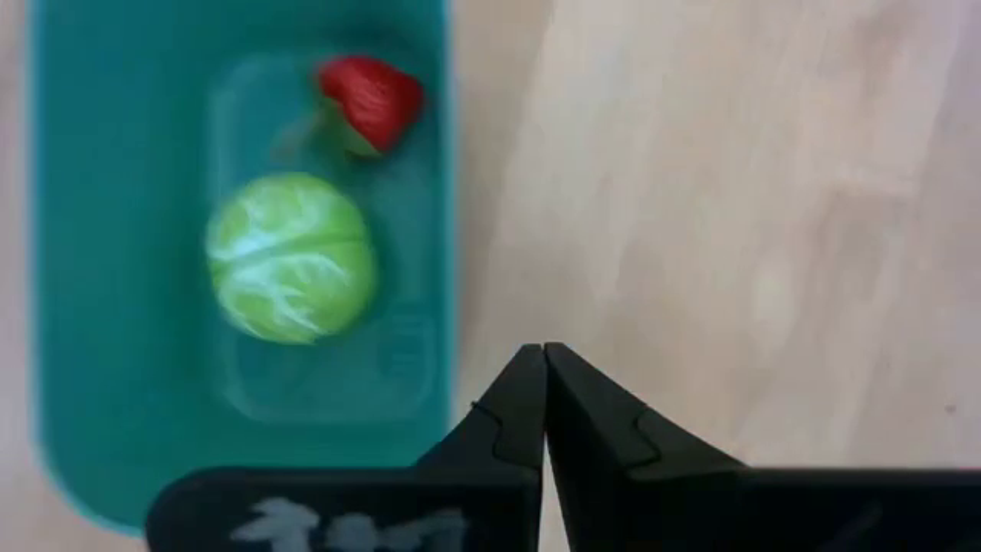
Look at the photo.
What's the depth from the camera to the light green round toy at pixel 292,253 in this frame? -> It's roughly 14.5 cm from the lens.
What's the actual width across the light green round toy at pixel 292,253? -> It measures about 4.8 cm.
